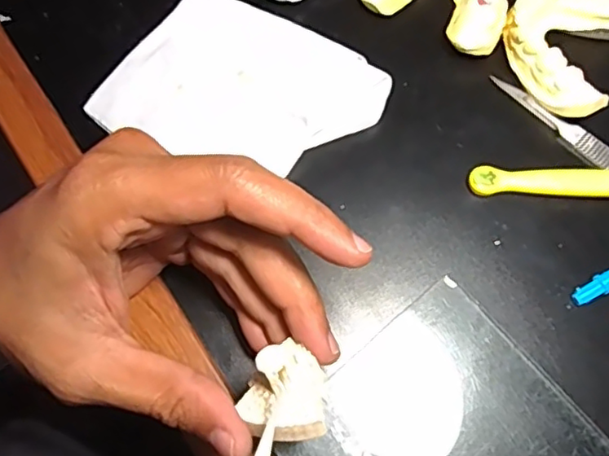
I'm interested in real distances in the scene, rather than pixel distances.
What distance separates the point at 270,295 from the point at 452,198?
0.350ft

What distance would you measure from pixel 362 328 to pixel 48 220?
4.94 inches

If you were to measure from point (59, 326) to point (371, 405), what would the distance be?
11.8 cm

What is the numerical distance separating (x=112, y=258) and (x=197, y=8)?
15.3cm

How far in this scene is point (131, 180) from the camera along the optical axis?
0.180 metres

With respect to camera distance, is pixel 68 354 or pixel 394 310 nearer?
pixel 68 354

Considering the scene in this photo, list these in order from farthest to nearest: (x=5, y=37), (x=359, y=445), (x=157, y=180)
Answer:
(x=5, y=37) > (x=359, y=445) > (x=157, y=180)

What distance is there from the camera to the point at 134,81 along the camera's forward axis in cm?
28.1

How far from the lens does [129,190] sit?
17.9cm

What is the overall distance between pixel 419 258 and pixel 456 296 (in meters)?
0.022

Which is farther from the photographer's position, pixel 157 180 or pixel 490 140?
pixel 490 140

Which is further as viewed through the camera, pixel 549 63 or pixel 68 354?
pixel 549 63

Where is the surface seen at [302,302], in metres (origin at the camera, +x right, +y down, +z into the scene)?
(0.000, 0.025, 0.206)

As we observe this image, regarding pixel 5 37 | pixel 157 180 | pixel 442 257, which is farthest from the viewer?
pixel 5 37

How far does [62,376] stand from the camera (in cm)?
19.4

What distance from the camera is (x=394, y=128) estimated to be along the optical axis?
280 mm

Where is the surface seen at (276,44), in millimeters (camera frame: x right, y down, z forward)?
(-12, -86, 287)

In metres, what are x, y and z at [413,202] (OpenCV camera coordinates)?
(0.049, -0.011, 0.270)

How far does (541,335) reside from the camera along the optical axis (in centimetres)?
24.9

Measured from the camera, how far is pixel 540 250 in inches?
10.29

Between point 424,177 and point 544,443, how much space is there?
0.119m

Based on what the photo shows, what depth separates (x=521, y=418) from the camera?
0.772ft

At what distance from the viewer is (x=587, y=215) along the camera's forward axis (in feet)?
0.871
